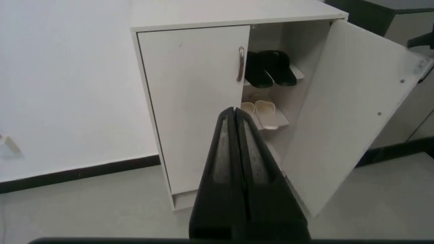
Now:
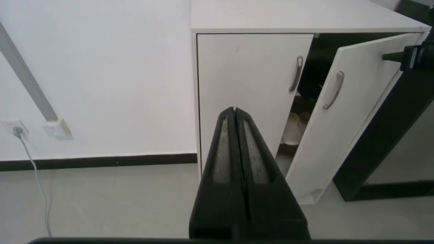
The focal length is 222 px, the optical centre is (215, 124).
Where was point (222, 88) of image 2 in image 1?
[171, 84]
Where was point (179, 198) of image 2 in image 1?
[149, 202]
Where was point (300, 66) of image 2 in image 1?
[242, 56]
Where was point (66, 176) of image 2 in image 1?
[21, 198]
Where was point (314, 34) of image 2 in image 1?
[251, 26]
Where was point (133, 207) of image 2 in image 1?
[102, 218]
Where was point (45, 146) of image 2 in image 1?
out of view
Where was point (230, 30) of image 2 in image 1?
[169, 27]
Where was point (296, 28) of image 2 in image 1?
[232, 21]
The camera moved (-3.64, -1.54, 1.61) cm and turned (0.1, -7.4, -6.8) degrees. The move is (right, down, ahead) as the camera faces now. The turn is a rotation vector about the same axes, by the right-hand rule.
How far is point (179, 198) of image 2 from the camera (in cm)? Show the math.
Match in image 1: (149, 202)
Lens distortion: small
Corrected for the turn = (149, 202) rotated by (-0.1, 7.4, 6.8) degrees = (171, 194)
Parallax in x = 171 − 179 = -8 px, too small to triangulate
Depth ≈ 93.8 cm
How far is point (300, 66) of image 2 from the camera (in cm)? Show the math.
Match in image 1: (242, 56)
Lens distortion: small
Corrected for the turn = (242, 56) rotated by (-0.1, 7.4, 6.8) degrees = (280, 60)
Parallax in x = 280 − 300 = -20 px
Pixels from centre = 280 − 215 = 65 px
Depth = (focal length × move right − pixels from centre × move ahead) ÷ parallax = (222 × (-3.64) − 65 × 1.61) ÷ (-20) = (-808.08 − 104.65) ÷ (-20) = -912.73 ÷ (-20) = 45.6 cm
